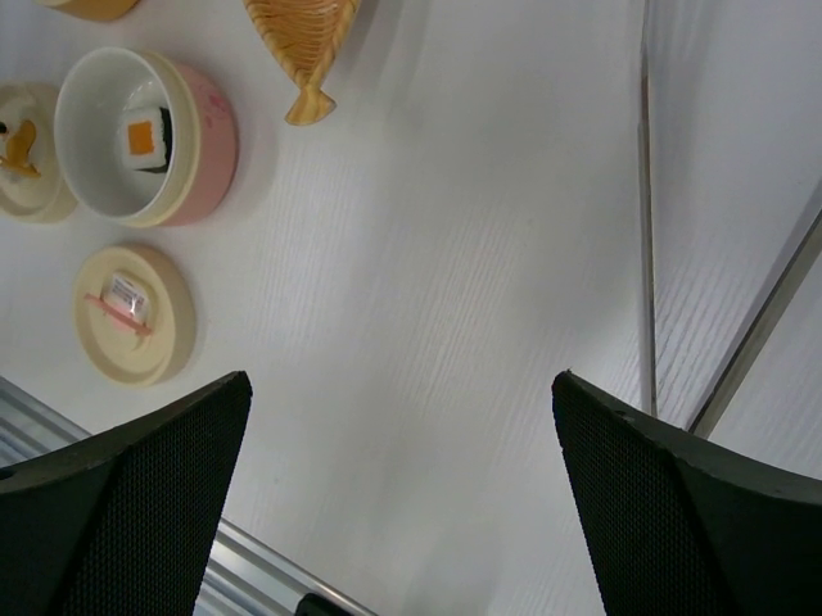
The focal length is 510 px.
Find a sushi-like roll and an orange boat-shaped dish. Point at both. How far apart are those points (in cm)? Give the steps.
Sushi-like roll: pixel (147, 140), depth ≈ 33.7 cm
Orange boat-shaped dish: pixel (303, 32), depth ≈ 30.1 cm
Gap in the image plane ≈ 12.5 cm
Depth gap = 33.7 - 30.1 = 3.6 cm
Distance = √(gap in the image plane² + depth gap²) = √(12.5² + 3.6²) = 13.0 cm
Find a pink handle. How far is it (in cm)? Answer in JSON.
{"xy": [141, 330], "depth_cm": 38.9}
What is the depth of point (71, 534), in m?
0.070
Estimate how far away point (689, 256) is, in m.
0.263
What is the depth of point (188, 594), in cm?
10.8
